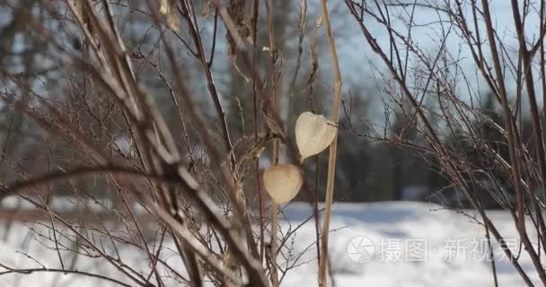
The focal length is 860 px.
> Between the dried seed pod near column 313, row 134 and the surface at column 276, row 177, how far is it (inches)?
2.4 inches
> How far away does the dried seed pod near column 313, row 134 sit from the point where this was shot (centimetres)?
85.5 centimetres
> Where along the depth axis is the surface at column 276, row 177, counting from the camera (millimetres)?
831 millimetres
